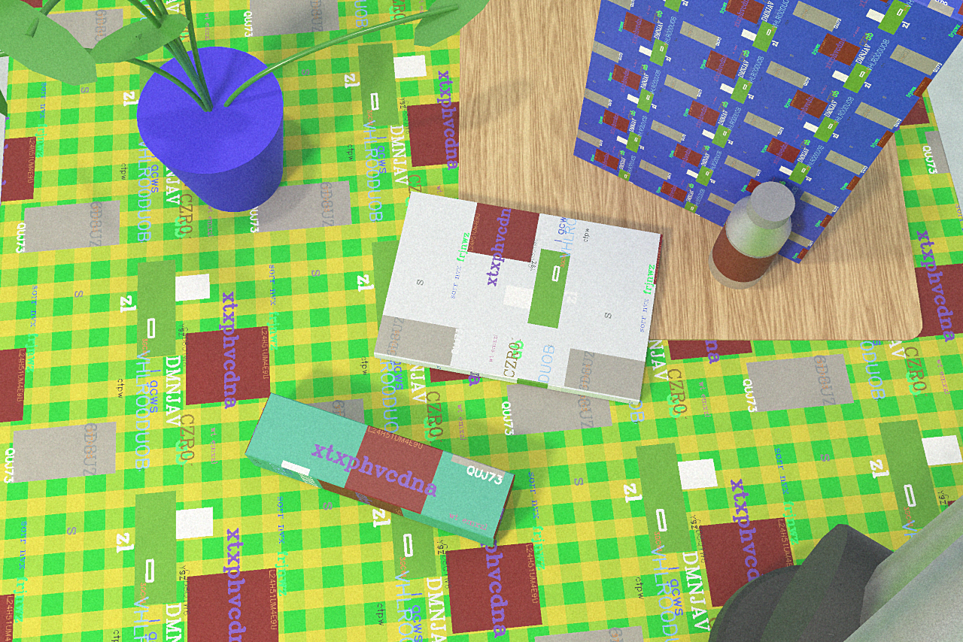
**Depth reading at the book at pixel (521, 298) in centimetres?**
81.2 centimeters

**What's the camera depth reading for the bottle at pixel (752, 236) in centimetres?**
75.0 centimeters

**The box at pixel (381, 469) and pixel (925, 528): distance in centimetres?**
36.2 centimeters

